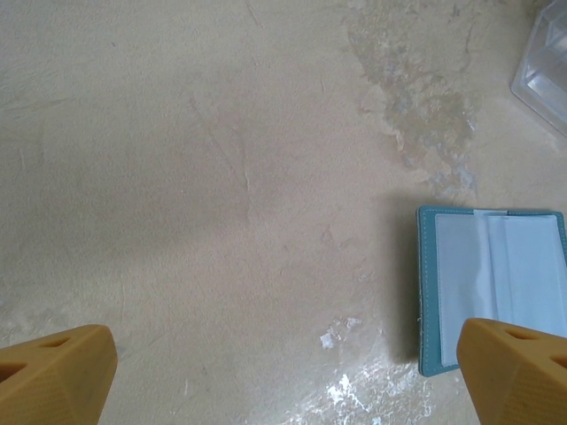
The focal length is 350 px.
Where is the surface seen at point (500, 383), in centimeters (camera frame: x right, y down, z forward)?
(5.0, 4.0, 7.8)

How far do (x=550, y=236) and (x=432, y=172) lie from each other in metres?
0.11

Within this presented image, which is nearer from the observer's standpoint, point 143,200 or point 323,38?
point 143,200

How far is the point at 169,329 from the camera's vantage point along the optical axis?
182mm

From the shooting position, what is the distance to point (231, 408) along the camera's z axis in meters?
0.19

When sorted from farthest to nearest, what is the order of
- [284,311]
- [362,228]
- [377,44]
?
[377,44] → [362,228] → [284,311]

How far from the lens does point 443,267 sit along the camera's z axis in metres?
0.22

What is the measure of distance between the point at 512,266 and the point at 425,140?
0.11 meters

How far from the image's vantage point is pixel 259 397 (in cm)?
19.1

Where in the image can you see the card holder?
(492, 283)

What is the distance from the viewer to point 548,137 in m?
0.29

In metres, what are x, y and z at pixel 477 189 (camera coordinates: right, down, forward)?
(0.150, -0.016, 0.260)

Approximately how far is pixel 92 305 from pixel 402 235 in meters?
0.19

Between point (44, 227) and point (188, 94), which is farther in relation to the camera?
point (188, 94)

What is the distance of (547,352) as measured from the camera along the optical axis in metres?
0.07

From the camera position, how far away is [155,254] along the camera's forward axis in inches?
7.28

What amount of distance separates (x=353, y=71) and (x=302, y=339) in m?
0.18

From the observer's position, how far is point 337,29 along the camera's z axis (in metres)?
0.24

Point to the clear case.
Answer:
(545, 72)
